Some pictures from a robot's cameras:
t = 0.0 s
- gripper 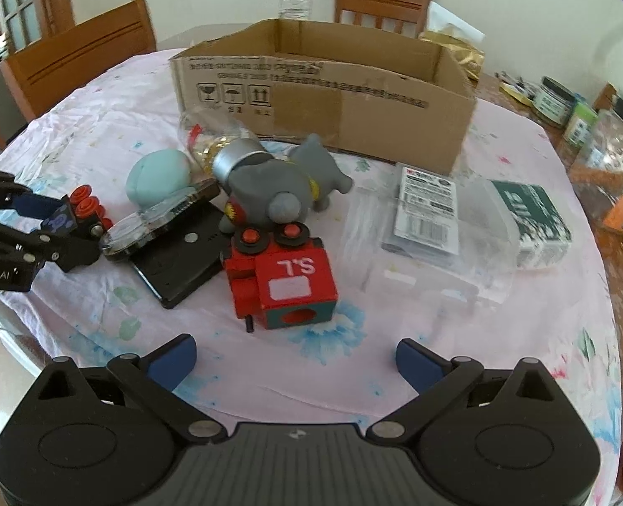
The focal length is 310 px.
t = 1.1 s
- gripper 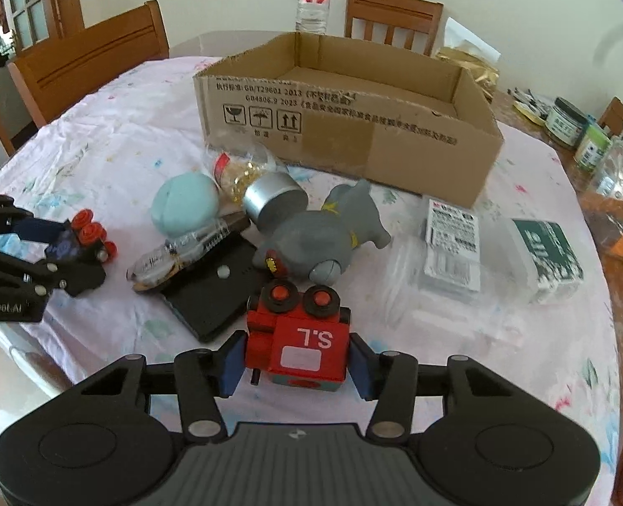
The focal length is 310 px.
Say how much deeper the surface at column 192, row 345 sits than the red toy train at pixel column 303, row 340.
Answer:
Looks like 37 millimetres.
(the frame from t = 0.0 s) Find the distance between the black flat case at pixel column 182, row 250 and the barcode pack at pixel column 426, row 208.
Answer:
Somewhere around 161 millimetres.
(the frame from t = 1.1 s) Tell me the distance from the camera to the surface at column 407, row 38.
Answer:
Its depth is about 1003 millimetres.
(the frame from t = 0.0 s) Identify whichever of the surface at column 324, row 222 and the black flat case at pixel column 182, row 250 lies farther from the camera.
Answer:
The surface at column 324, row 222 is further.
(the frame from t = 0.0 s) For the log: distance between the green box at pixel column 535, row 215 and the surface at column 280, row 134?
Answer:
Close to 207 millimetres.
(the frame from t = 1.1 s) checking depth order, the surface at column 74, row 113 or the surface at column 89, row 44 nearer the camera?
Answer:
The surface at column 74, row 113 sits closer.
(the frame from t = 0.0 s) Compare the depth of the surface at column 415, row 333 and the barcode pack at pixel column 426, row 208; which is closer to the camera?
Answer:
It looks like the surface at column 415, row 333 is nearer.
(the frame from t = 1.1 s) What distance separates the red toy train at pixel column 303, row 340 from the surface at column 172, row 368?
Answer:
I'd say 54 millimetres.
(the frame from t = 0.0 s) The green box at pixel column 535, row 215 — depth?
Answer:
Approximately 166 millimetres.
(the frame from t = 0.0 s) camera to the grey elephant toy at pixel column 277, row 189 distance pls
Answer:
About 155 millimetres from the camera.
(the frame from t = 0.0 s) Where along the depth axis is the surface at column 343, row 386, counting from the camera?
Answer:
Around 138 millimetres.
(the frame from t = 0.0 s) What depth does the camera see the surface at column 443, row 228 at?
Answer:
Depth: 193 millimetres.
